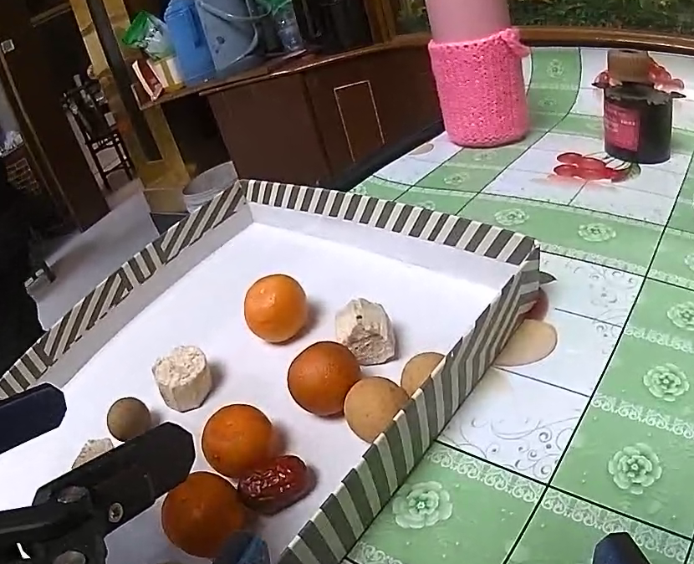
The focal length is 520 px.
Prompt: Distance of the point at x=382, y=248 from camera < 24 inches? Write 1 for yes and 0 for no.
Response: 1

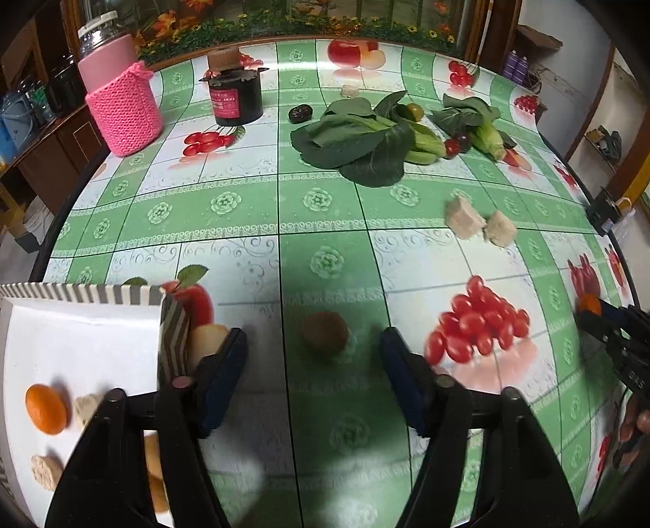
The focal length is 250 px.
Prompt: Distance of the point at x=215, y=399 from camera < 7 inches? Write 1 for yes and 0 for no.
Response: 1

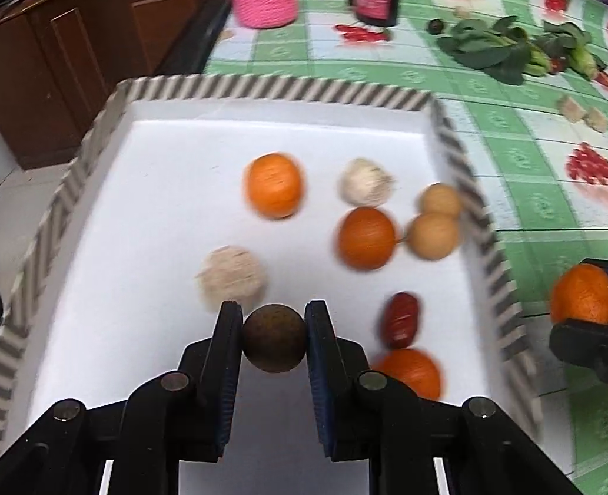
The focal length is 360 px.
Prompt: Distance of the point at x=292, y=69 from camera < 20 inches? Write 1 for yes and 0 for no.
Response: 1

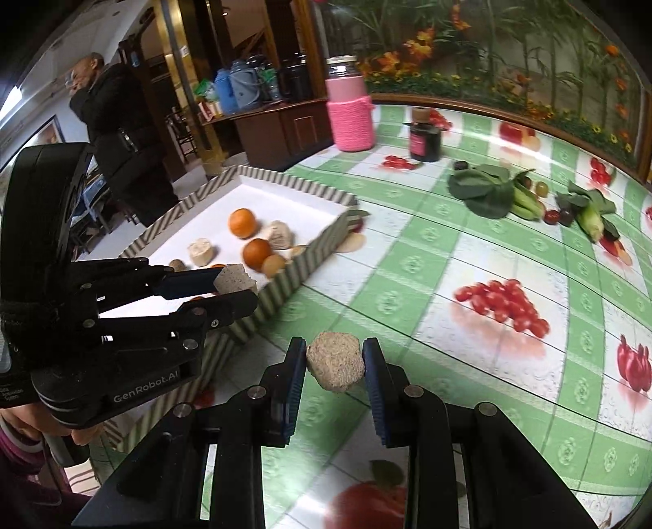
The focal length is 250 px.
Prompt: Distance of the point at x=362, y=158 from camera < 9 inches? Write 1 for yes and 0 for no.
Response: 0

